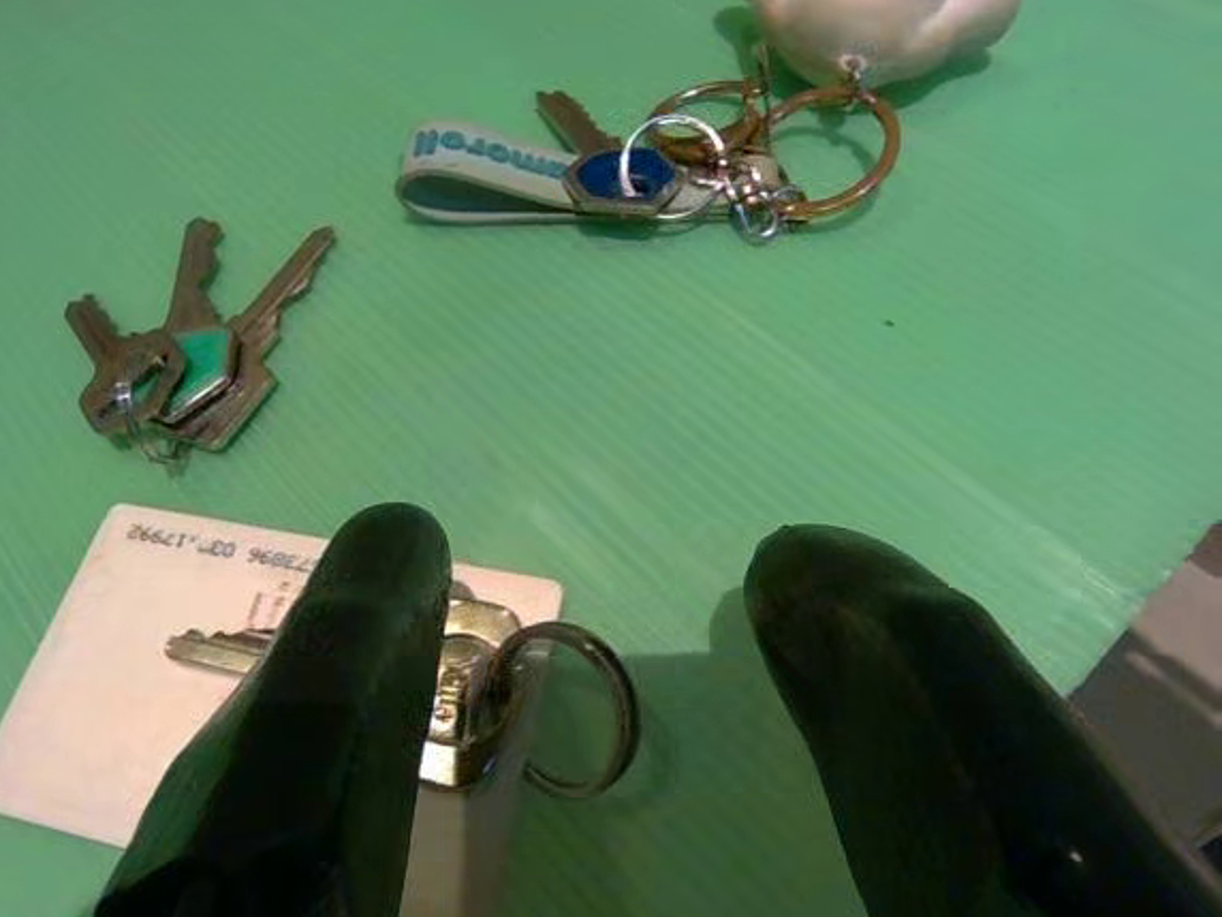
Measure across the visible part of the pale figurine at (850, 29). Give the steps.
Physical size ≈ 4.6 cm
Opposite edges: (761, 29), (1007, 29)
Size in the image = 1007 - 761 = 246 px
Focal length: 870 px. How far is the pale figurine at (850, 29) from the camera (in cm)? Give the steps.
Distance from the camera = focal length · physical size / size in the image = 870 · 4.6 / 246 = 16.3 cm
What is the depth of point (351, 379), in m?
0.16
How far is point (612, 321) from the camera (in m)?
0.16
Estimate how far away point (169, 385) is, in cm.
15.3
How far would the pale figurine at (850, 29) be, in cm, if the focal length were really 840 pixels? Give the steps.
Distance from the camera = focal length · physical size / size in the image = 840 · 4.6 / 246 = 15.7 cm
